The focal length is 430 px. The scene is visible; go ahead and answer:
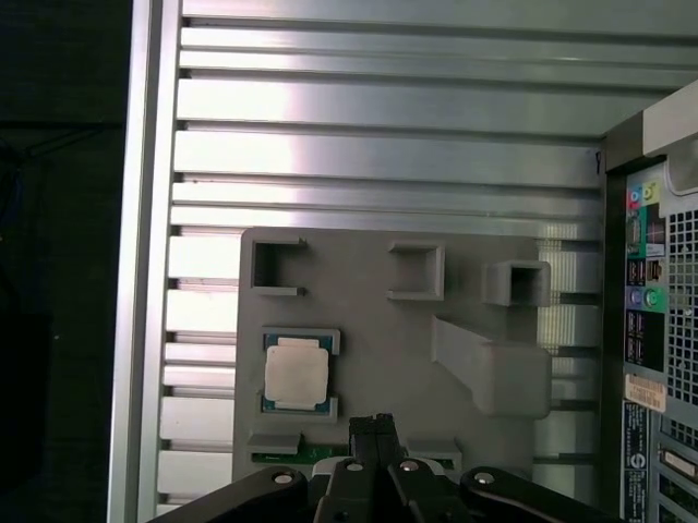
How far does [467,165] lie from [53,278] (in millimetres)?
1220

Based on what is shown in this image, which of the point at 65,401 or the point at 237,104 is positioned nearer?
the point at 237,104

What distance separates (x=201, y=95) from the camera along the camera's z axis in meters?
0.325

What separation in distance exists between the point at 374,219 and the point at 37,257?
1199 millimetres

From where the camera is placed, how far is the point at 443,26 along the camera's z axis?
326mm

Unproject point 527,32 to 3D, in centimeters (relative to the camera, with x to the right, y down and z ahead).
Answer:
(13.7, -17.8, 32.6)

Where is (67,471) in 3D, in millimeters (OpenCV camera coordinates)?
(-752, 552, 1151)

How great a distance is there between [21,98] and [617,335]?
1.465 m

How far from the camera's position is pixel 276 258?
0.316 metres

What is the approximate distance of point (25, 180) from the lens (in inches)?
45.77

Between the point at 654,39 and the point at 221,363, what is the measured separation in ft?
1.338

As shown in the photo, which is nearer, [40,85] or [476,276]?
[476,276]

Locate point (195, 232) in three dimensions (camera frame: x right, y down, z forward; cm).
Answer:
(-11.4, -2.5, 32.6)

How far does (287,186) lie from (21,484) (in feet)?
4.365

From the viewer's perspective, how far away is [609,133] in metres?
0.303

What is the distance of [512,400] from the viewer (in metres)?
0.174

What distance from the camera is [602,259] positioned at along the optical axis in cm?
30.7

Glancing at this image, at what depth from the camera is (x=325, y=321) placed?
1.031 feet

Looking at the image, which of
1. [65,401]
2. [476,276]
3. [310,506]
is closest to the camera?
[310,506]

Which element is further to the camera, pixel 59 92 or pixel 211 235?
pixel 59 92

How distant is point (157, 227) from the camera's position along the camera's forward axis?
32.2 cm

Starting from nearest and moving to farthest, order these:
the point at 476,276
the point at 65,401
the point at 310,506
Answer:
the point at 310,506
the point at 476,276
the point at 65,401

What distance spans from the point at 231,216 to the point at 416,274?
14.3 cm
